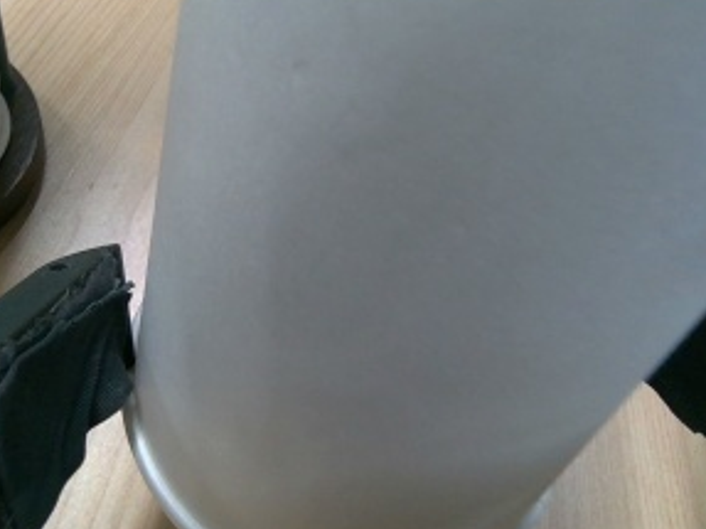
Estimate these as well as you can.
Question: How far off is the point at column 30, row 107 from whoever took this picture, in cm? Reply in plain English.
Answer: The distance between the camera and the point at column 30, row 107 comes out to 17.7 centimeters.

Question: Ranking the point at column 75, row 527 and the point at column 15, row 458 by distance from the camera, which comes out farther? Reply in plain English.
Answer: For the point at column 75, row 527 versus the point at column 15, row 458, the deeper object is the point at column 75, row 527.

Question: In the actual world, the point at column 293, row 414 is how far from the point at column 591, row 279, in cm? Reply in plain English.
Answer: distance from the point at column 293, row 414 to the point at column 591, row 279 is roughly 3.4 centimeters

